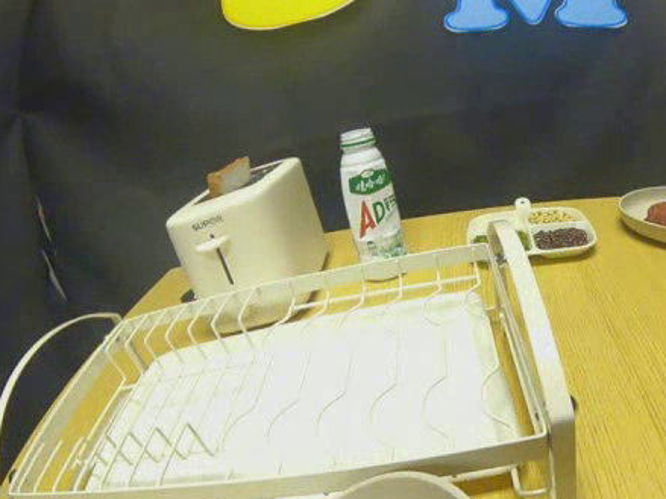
Of pixel (581,120) and the rack at (287,396), the one nearer the lens is the rack at (287,396).
Between pixel (349,352) and pixel (232,228), the greater distance from the camera belongs to pixel (232,228).
The depth gap between pixel (463,288) and the farther pixel (524,106) is 348 mm.
Checking pixel (369,40) against pixel (301,420), the one with less depth is pixel (301,420).
The segment joining the rack at (287,396) and pixel (463,288) has a length of 216 mm.
Going straight from pixel (524,106) to pixel (369,40) covers 320 mm.
